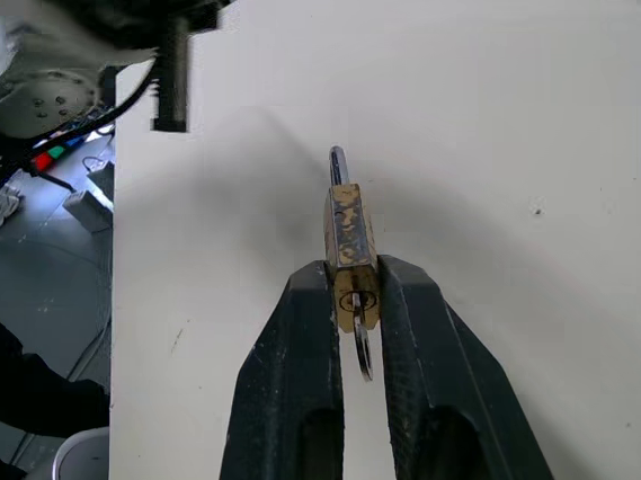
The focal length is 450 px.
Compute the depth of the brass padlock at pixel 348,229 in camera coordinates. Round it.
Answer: ~10 cm
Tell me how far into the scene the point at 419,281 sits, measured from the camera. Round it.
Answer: ~8 cm
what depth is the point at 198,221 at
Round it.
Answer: ~28 cm
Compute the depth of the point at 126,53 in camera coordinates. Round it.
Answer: ~15 cm
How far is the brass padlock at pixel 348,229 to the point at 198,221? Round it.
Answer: ~21 cm
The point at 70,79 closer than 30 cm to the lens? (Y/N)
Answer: Y
